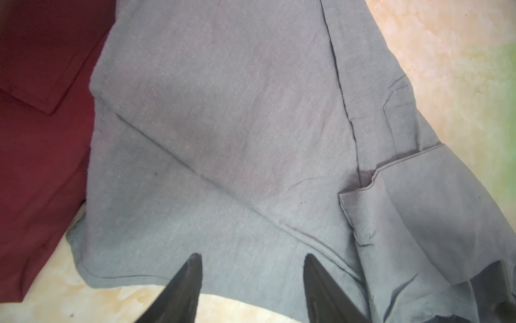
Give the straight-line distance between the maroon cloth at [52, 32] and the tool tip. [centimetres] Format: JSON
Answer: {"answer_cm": 18.3}
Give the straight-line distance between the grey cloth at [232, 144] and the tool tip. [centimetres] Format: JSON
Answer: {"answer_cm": 11.2}
